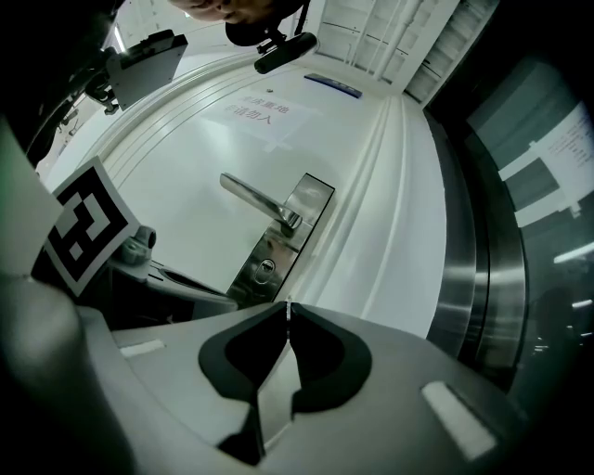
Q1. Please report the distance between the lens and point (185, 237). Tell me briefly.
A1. Looks like 21.0 cm.

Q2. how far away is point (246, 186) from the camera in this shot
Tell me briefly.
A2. 17.5 cm, roughly.

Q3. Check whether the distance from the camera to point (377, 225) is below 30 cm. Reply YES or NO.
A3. YES

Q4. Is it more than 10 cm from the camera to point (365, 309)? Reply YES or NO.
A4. YES

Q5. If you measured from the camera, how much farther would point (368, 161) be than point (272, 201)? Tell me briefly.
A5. 9.8 cm, approximately.

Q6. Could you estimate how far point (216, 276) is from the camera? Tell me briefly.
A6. Estimated at 20.2 cm.

